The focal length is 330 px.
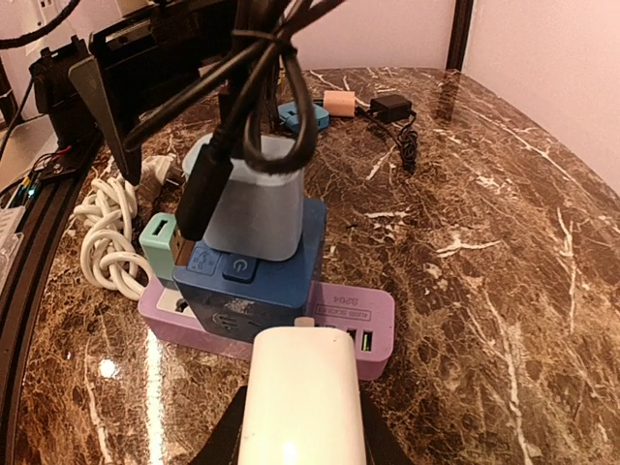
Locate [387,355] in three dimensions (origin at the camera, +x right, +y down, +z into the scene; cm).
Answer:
(4.7, 6.6, 17.0)

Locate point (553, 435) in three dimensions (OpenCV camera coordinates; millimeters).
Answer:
(166, 132, 145)

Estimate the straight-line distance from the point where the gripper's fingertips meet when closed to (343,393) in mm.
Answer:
34

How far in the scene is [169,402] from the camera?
0.578ft

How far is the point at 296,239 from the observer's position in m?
0.134

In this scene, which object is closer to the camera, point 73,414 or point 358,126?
point 73,414

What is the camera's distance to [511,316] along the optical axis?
213 mm

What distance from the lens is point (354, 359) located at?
0.076m

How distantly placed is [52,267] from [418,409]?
0.320 meters

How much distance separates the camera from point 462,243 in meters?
0.267

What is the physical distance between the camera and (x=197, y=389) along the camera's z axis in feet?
0.603

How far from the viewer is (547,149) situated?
396 millimetres

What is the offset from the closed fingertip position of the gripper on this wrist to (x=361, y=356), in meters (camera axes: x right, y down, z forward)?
(0.033, 0.014, 0.076)

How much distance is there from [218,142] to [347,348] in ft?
0.212

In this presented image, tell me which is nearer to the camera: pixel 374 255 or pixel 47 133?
pixel 374 255

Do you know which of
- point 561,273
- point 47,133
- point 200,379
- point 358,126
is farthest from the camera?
point 47,133

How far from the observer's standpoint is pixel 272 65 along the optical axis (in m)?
0.082

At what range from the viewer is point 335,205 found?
0.302 metres

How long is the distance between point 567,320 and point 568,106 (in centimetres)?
42.5

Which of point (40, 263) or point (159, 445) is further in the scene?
point (40, 263)

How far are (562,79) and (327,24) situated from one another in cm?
45.7

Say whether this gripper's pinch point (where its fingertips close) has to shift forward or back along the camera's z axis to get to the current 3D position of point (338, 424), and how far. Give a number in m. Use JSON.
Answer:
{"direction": "back", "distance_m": 0.034}

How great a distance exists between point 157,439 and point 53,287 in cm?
17.0

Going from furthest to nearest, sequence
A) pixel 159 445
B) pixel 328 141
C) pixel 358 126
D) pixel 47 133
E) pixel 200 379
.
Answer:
pixel 47 133 > pixel 358 126 > pixel 328 141 > pixel 200 379 > pixel 159 445

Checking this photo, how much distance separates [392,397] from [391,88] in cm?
49.7

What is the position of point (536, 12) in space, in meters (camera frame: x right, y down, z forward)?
(0.427, -0.402, 0.403)

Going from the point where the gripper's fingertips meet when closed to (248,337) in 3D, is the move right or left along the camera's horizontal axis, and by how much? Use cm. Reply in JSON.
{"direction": "left", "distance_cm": 2.7}
